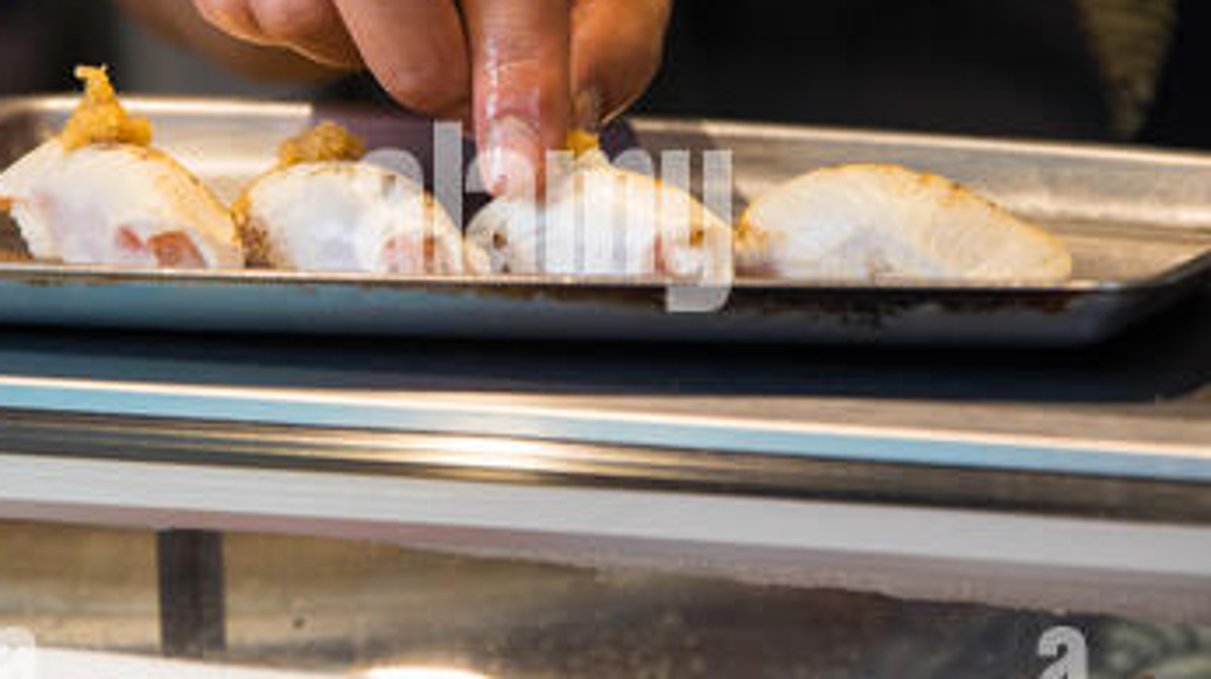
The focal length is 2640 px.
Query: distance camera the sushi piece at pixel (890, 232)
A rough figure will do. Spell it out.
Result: eighteen inches
